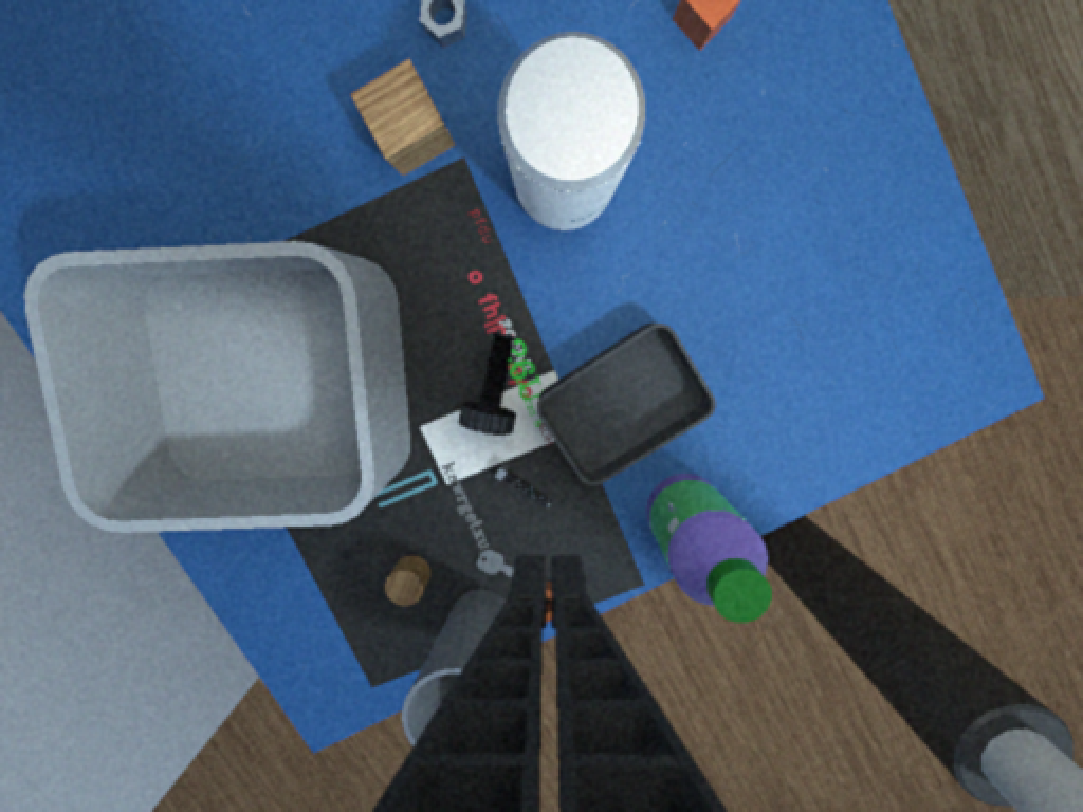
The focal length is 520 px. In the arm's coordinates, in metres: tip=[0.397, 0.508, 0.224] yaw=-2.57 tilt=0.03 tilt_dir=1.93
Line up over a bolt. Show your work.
Bolt: at (491, 396)
Spot straight below the gripper: (549, 402)
Offset right in the image ≈ -0.039 m
Offset up in the image ≈ 0.007 m
Image right, in the arm's axes = (cos(yaw), sin(yaw)) = (cos(-2.57), sin(-2.57)) = (-0.841, -0.541)
Image up, in the arm's axes = (-sin(yaw), cos(yaw)) = (0.541, -0.841)
Move = offset right × image right + offset up × image up = -0.039 × (-0.841, -0.541) + 0.007 × (0.541, -0.841) = (0.037, 0.015) m
Target = tip + move = (0.397, 0.508) + (0.037, 0.015) = (0.434, 0.523) m
Distance to move = √(0.037² + 0.015²) = 0.040 m
Lined up to begin with (within 0.02 m)? 0.040 ≥ 0.02, so no
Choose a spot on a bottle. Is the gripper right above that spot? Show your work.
Bottle: at (709, 548)
Spot straight below the gripper: (549, 402)
Offset right in the image ≈ 0.089 m
Offset up in the image ≈ -0.065 m
Image right, in the arm's axes = (cos(yaw), sin(yaw)) = (cos(-2.57), sin(-2.57)) = (-0.841, -0.541)
Image up, in the arm's axes = (-sin(yaw), cos(yaw)) = (0.541, -0.841)
Move = offset right × image right + offset up × image up = 0.089 × (-0.841, -0.541) + (-0.065) × (0.541, -0.841) = (-0.110, 0.007) m
Target = tip + move = (0.397, 0.508) + (-0.110, 0.007) = (0.287, 0.515) m
Distance to move = √((-0.110)² + 0.007²) = 0.110 m
Lined up (within 0.02 m)? 0.110 ≥ 0.02, so no
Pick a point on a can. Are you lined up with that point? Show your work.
Can: at (570, 125)
Spot straight below the gripper: (549, 402)
Offset right in the image ≈ 0.008 m
Offset up in the image ≈ 0.144 m
Image right, in the arm's axes = (cos(yaw), sin(yaw)) = (cos(-2.57), sin(-2.57)) = (-0.841, -0.541)
Image up, in the arm's axes = (-sin(yaw), cos(yaw)) = (0.541, -0.841)
Move = offset right × image right + offset up × image up = 0.008 × (-0.841, -0.541) + 0.144 × (0.541, -0.841) = (0.071, -0.125) m
Target = tip + move = (0.397, 0.508) + (0.071, -0.125) = (0.468, 0.383) m
Distance to move = √(0.071² + (-0.125)²) = 0.144 m
Lined up (within 0.02 m)? 0.144 ≥ 0.02, so no
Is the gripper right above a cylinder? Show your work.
Cylinder: at (407, 580)
Spot straight below the gripper: (549, 402)
Offset right in the image ≈ -0.102 m
Offset up in the image ≈ -0.126 m
Image right, in the arm's axes = (cos(yaw), sin(yaw)) = (cos(-2.57), sin(-2.57)) = (-0.841, -0.541)
Image up, in the arm's axes = (-sin(yaw), cos(yaw)) = (0.541, -0.841)
Move = offset right × image right + offset up × image up = -0.102 × (-0.841, -0.541) + (-0.126) × (0.541, -0.841) = (0.018, 0.161) m
Target = tip + move = (0.397, 0.508) + (0.018, 0.161) = (0.415, 0.669) m
Distance to move = √(0.018² + 0.161²) = 0.162 m
Lined up (within 0.02 m)? 0.162 ≥ 0.02, so no
